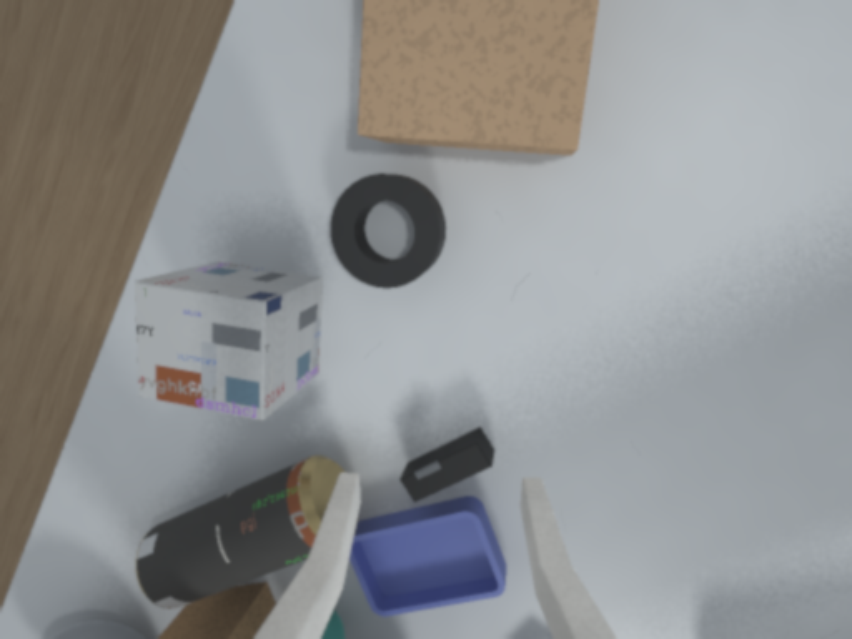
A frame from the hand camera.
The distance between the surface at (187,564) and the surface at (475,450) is 0.180m.
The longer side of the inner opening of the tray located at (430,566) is 0.080m.
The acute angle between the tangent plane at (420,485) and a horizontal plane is 0 degrees.
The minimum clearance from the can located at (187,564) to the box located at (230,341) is 0.043m.
